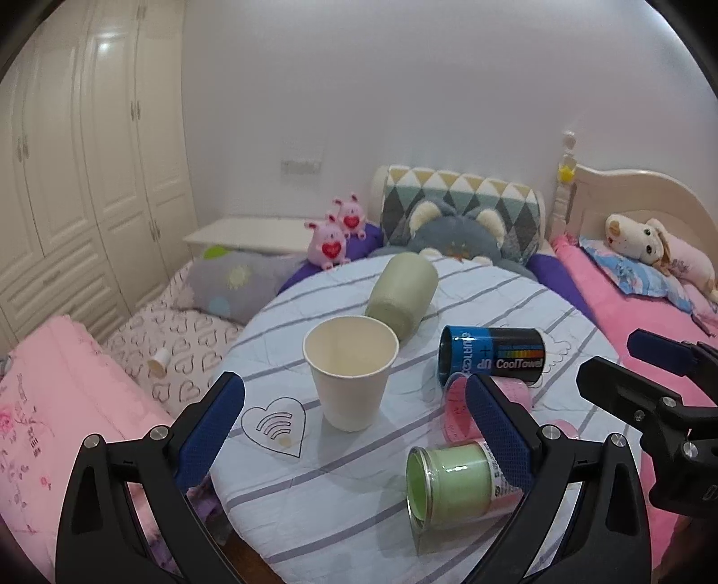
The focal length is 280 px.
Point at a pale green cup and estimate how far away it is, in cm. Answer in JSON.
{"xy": [401, 294], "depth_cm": 31.2}
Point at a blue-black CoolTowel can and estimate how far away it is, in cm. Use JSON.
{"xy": [490, 357], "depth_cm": 23.4}
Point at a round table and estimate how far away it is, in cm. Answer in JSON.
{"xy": [560, 314], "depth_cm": 35.7}
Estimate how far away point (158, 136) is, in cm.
124.0
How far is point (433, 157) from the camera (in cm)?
109.2
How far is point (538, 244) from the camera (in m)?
0.907
